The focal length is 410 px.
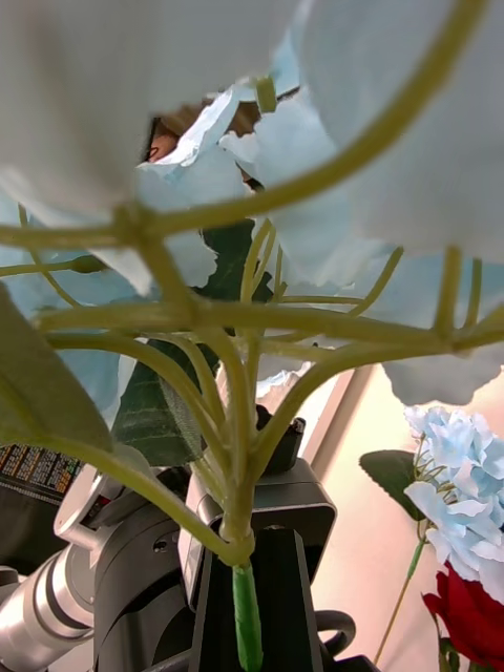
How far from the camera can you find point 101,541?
0.823 feet

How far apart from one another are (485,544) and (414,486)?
0.175ft

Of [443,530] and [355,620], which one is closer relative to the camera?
[443,530]

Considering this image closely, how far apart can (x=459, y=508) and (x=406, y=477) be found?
0.362 feet

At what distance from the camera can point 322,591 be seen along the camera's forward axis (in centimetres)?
48.5

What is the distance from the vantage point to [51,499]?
165.4cm

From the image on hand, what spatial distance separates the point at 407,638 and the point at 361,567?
0.273 ft

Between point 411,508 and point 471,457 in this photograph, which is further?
point 411,508

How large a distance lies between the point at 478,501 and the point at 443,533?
3.3cm

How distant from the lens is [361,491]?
19.58 inches

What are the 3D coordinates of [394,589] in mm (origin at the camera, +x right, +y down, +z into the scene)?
(146, 250, 404)

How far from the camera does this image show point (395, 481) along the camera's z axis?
38.5cm

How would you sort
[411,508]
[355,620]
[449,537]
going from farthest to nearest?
1. [355,620]
2. [411,508]
3. [449,537]

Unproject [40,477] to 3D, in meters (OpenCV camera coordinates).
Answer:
(-0.833, 0.565, 1.655)

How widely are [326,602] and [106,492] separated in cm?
35.0

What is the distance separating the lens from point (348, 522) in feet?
1.628

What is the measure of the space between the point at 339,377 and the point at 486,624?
329mm

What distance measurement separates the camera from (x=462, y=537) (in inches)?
10.72

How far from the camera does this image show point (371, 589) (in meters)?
0.427

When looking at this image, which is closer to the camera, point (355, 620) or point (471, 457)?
point (471, 457)

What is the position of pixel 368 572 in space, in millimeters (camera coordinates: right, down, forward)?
(130, 253, 440)

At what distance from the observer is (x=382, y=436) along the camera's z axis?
505mm

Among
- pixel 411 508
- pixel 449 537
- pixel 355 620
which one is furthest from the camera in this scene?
pixel 355 620
